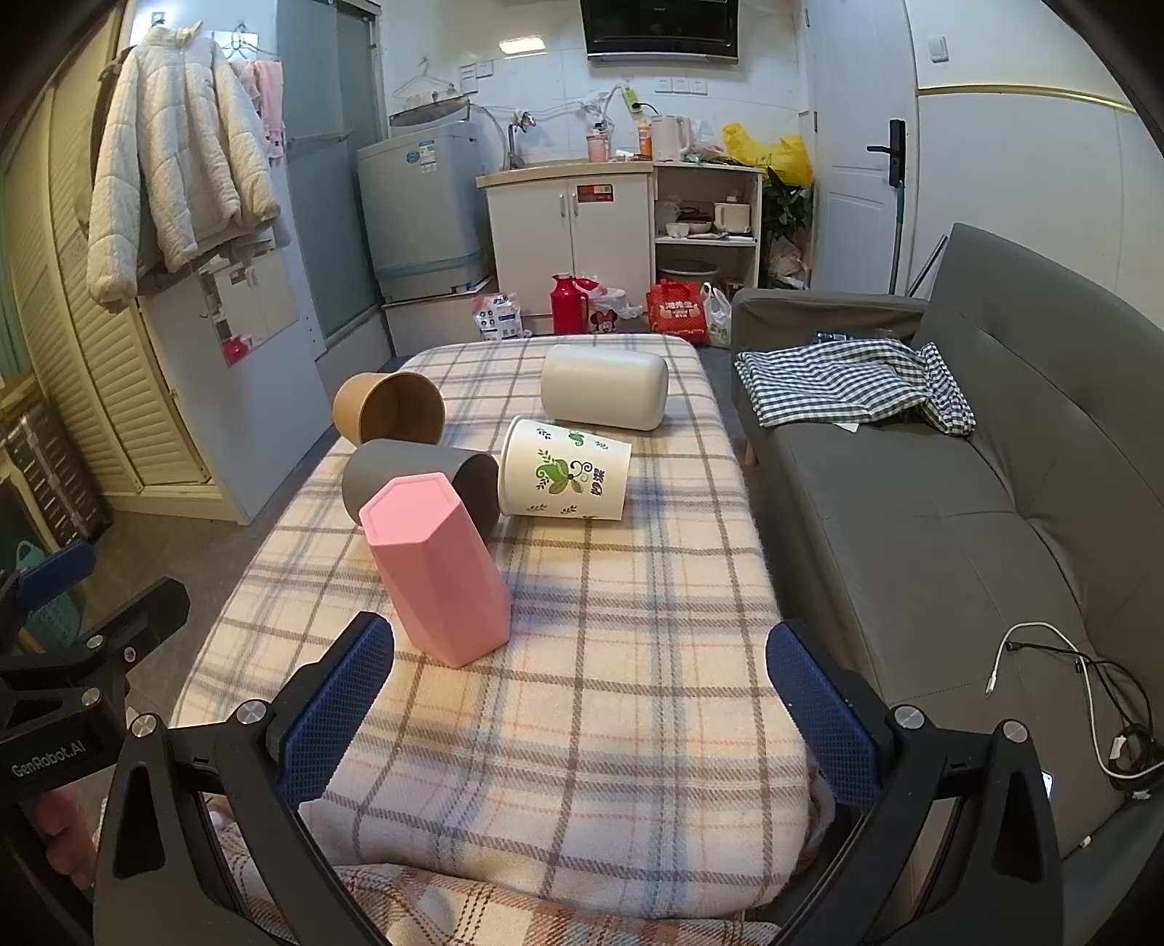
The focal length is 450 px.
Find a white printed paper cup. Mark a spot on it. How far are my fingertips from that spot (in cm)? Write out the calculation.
Where the fingertips would meet: pixel (586, 613), depth ≈ 12.9 cm
White printed paper cup: pixel (555, 471), depth ≈ 28.2 cm
Forward = object depth - fingertip depth = 28.2 - 12.9 = 15.3 cm
Right of the fingertips ≈ -1.8 cm
Down from the fingertips ≈ -4.8 cm
Distance = √(forward² + right² + down²) = √(15.3² + (-1.8)² + (-4.8)²) = 16.1 cm
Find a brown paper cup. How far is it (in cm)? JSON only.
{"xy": [401, 405], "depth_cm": 39.3}
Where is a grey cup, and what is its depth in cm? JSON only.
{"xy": [382, 461], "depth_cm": 27.6}
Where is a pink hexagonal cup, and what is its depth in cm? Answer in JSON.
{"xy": [442, 579], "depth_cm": 19.7}
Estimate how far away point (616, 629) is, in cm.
24.7
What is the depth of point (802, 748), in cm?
17.7
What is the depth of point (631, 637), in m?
0.242
